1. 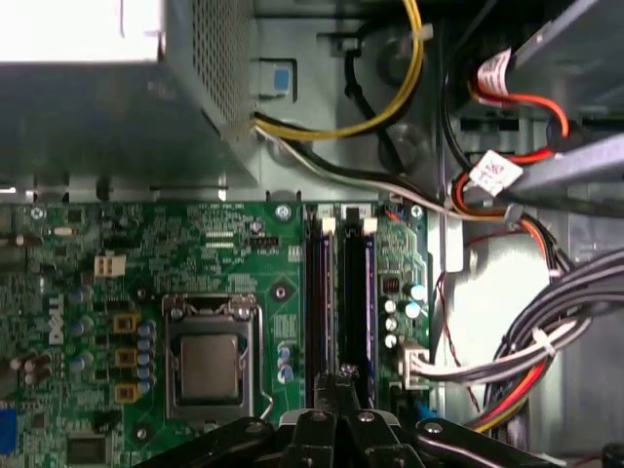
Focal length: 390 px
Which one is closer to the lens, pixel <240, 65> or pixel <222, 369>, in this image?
pixel <240, 65>
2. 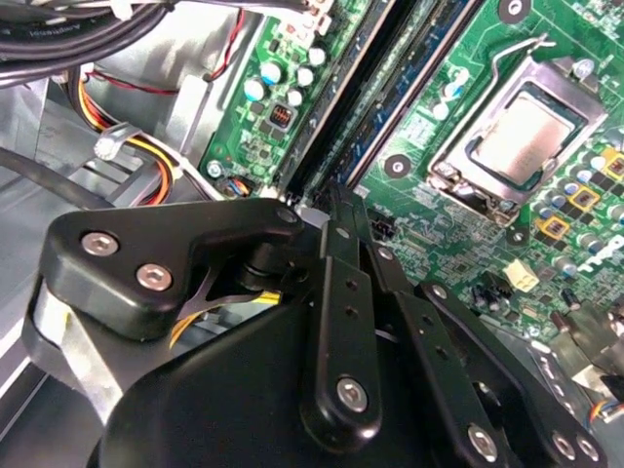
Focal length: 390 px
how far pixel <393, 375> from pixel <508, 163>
12.7 cm
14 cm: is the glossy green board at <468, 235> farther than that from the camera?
yes
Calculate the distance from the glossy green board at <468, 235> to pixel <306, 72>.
11.5 cm
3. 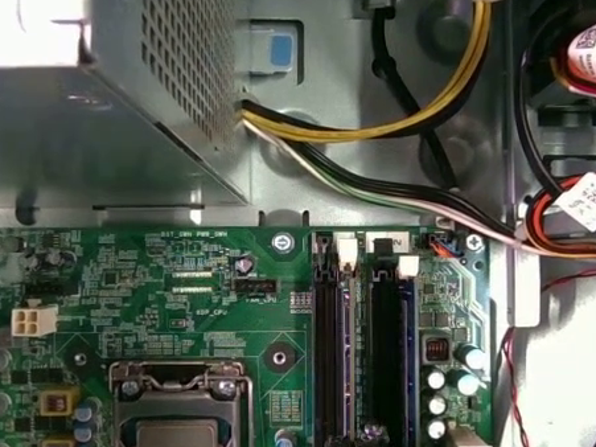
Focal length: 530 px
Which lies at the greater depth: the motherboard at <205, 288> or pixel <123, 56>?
the motherboard at <205, 288>
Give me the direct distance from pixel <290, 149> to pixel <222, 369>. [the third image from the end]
12.0 cm
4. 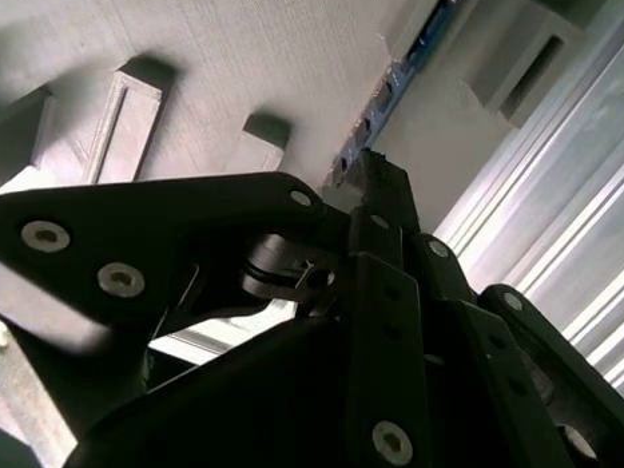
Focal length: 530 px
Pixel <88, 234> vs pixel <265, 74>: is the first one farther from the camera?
no
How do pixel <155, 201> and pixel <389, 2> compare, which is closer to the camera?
pixel <155, 201>
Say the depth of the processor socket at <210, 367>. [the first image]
20.1 cm
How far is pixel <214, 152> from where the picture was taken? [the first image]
13.9 cm
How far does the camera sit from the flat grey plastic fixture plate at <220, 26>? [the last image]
18.2 cm
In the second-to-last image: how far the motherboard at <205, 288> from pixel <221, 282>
0.6 cm
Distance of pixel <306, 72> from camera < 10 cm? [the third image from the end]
no
